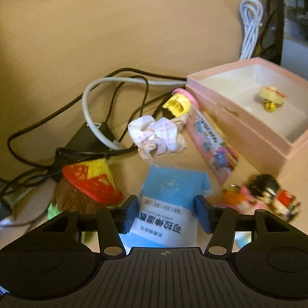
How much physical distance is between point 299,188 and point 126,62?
297 mm

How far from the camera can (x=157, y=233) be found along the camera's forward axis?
0.430 feet

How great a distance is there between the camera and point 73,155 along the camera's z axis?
22.2 centimetres

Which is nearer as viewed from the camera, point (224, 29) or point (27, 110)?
point (27, 110)

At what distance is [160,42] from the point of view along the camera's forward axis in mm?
247

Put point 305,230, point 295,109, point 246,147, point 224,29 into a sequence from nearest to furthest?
point 305,230
point 246,147
point 295,109
point 224,29

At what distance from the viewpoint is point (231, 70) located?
28.3 cm

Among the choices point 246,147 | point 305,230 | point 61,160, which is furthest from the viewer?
point 61,160

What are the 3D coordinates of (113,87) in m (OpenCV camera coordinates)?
(-0.066, -0.105, 0.260)

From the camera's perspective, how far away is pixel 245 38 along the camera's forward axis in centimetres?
29.0

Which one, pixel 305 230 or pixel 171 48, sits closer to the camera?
pixel 305 230

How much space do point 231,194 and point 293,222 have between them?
0.085 m

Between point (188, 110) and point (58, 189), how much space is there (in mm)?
203

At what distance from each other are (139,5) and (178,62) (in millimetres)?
129

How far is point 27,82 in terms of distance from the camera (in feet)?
0.606

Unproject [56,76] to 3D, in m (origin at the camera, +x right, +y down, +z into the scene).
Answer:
(-0.139, -0.108, 0.205)

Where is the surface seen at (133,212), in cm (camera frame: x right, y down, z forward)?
(-1.4, 4.1, 11.9)

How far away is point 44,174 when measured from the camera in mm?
232

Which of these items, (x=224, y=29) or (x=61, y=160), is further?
(x=224, y=29)

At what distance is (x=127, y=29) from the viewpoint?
212 millimetres

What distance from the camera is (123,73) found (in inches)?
9.81

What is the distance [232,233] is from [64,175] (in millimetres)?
161

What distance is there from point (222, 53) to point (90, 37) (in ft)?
0.875
